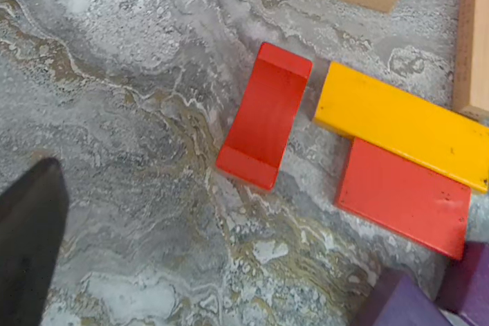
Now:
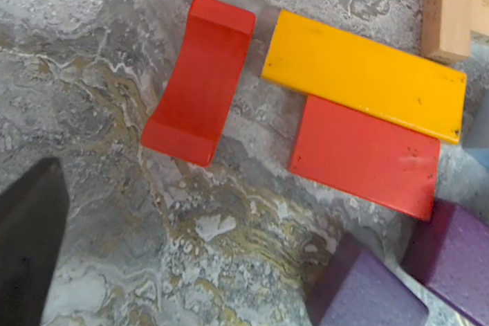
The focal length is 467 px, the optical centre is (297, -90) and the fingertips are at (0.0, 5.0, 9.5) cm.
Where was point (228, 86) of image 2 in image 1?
[286, 124]
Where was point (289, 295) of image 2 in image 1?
[334, 321]
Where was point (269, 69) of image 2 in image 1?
[321, 112]
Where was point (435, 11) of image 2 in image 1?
[465, 72]
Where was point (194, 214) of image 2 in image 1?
[252, 238]
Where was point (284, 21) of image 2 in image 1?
[334, 71]
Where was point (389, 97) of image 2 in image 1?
[424, 146]
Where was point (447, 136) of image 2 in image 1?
[477, 185]
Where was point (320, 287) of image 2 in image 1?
[362, 315]
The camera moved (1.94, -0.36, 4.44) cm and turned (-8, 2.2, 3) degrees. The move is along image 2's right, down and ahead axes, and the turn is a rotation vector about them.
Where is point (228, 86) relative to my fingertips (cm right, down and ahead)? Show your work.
Match in image 1: (286, 124)
Lens distortion: small
Corrected for the turn = (286, 124) rotated by (8, -2.2, -3) degrees = (278, 50)
Shift in x = 278 - 228 = 50 px
Pixels from centre = 278 - 297 = -19 px
Depth = (focal length · move right - pixels from centre · move ahead) / shift = (467 · 1.94 - (-19) · 4.44) / 50 = (905.98 - (-84.36)) / 50 = 990.34 / 50 = 19.8 cm
Right of the camera ≈ -2.9 cm
Down from the camera ≈ 7.0 cm
Offset = (right, down, depth) - fingertips = (-2.9, 7.0, 19.8) - (0.0, 5.0, 9.5) = (-2.9, 2.0, 10.3) cm
If I closed now, would that point be between the fingertips? no
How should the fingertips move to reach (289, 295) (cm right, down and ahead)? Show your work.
Match in image 1: (334, 321)
Lens distortion: small
Corrected for the turn = (334, 321) rotated by (8, -2.2, -3) degrees = (331, 215)
Shift in y = 215 - 295 = -80 px
Pixels from centre = 215 - (-90) = 305 px
Depth = (focal length · move down - pixels from centre · move ahead) / shift = (467 · (-0.36) - 305 · 4.44) / (-80) = (-168.12 - 1354.2) / (-80) = -1522.32 / (-80) = 19.0 cm
Right of the camera ≈ -0.3 cm
Down from the camera ≈ 14.7 cm
Offset = (right, down, depth) - fingertips = (-0.3, 14.7, 19.0) - (0.0, 5.0, 9.5) = (-0.3, 9.7, 9.5) cm
If I closed now, would that point be between the fingertips? no
